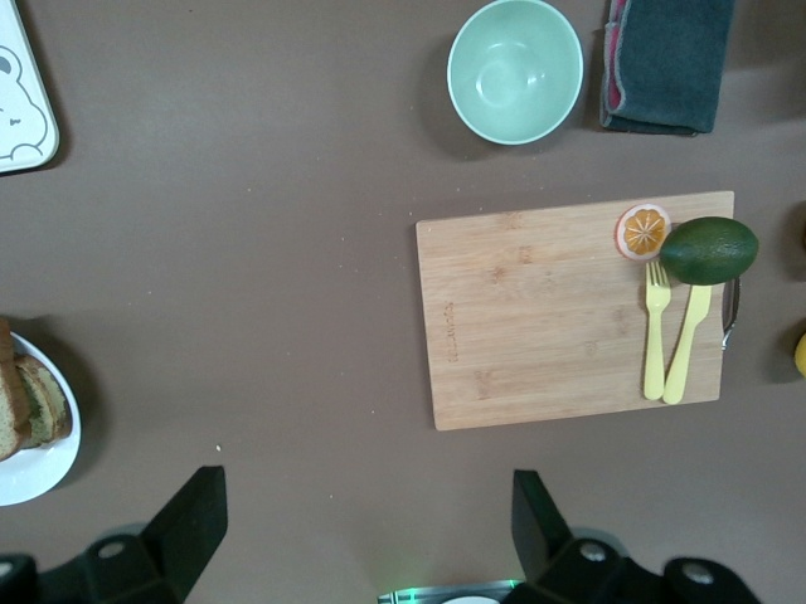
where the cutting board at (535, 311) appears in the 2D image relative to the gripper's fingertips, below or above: Above.
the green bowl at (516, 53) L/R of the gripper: Right.
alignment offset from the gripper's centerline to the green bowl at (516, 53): 11.7cm to the right; 25.9cm up.
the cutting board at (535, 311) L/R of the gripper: Right.
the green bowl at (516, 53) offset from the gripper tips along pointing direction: 32.0cm.
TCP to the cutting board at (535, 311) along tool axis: 36.0cm.
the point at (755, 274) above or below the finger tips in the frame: Above.
